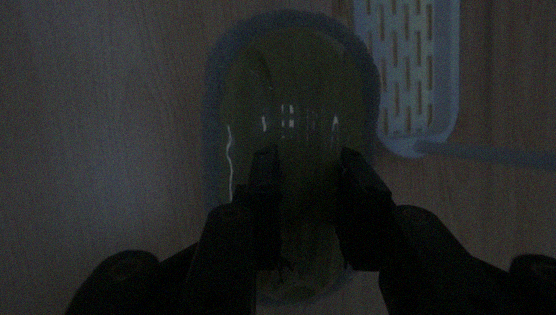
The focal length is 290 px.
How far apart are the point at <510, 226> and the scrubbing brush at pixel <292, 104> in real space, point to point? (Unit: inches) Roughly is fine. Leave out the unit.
10
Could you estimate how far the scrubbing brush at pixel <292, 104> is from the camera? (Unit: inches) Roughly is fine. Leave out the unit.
4
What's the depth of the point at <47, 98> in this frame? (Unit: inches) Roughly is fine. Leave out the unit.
6
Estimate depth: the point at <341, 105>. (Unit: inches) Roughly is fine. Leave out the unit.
4
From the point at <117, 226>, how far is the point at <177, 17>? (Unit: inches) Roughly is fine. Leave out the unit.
5
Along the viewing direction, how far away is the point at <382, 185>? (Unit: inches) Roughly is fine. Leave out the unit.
3
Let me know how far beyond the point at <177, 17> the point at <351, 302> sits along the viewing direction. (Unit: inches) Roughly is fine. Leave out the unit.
2
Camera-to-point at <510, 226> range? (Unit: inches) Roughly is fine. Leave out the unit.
9
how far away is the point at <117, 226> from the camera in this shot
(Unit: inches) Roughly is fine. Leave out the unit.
7
